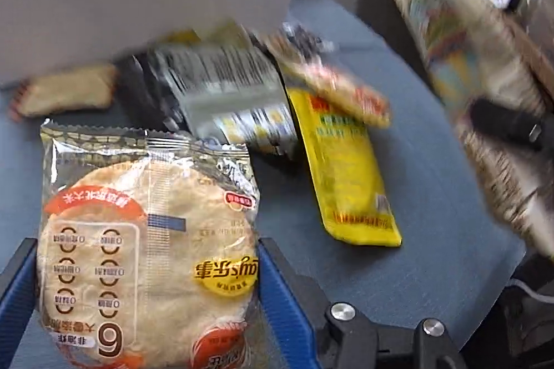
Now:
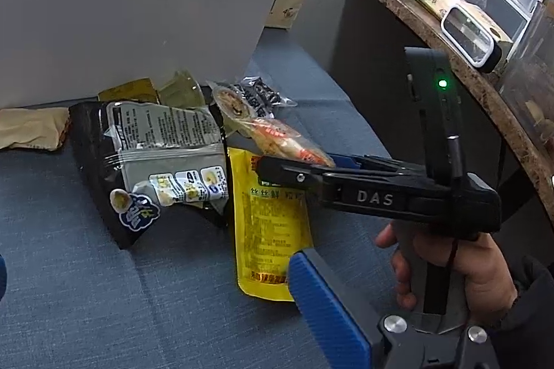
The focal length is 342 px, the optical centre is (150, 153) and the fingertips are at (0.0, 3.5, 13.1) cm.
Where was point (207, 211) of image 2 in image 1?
[276, 155]
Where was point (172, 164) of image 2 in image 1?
[235, 106]
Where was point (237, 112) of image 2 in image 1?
[287, 54]
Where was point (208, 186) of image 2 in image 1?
[276, 125]
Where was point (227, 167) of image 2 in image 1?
[290, 107]
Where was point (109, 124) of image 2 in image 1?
[162, 70]
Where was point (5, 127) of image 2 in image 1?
[46, 89]
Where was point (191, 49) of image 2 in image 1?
out of view
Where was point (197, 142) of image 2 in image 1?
[255, 82]
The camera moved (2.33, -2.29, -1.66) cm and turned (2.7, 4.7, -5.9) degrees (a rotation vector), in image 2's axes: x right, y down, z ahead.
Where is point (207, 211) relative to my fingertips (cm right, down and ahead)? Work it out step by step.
Same point in image 1: (276, 155)
Lens distortion: too large to triangulate
Depth by eye ≈ 23.0 cm
Right of the camera = (x - centre x) * depth / focal length = (207 - 150) * 23.0 / 342 = 3.8 cm
Down from the camera = (y - centre y) * depth / focal length = (211 - 153) * 23.0 / 342 = 3.9 cm
Offset = (right, down, depth) - fingertips = (3.8, 3.9, 23.0) - (0.0, 3.5, 13.1) = (3.8, 0.4, 9.9) cm
Between the fingers? no
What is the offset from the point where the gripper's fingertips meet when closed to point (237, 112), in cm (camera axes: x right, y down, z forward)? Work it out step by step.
Same point in image 1: (287, 54)
Lens distortion: too large to triangulate
Depth by eye ≈ 28.3 cm
Right of the camera ≈ 7.4 cm
Down from the camera ≈ -3.5 cm
Offset = (right, down, depth) - fingertips = (7.4, -3.5, 28.3) - (0.0, 3.5, 13.1) = (7.4, -7.0, 15.2) cm
Between the fingers? no
